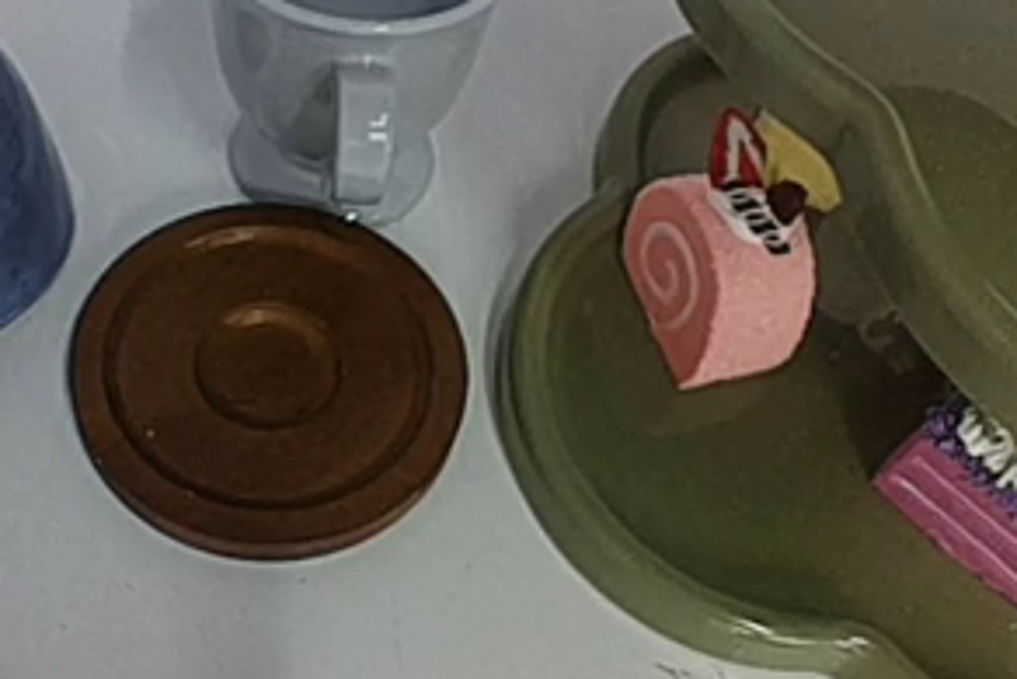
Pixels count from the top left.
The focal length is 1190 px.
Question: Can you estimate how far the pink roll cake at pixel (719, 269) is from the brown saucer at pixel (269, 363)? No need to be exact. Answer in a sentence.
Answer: The straight-line distance between the brown saucer at pixel (269, 363) and the pink roll cake at pixel (719, 269) is 0.13 m.

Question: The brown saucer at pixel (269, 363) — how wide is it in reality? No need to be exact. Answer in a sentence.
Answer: The width across the brown saucer at pixel (269, 363) works out to 0.11 m.

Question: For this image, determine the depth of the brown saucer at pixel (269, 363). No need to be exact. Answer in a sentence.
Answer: From where the picture was taken, the brown saucer at pixel (269, 363) is about 0.33 m away.

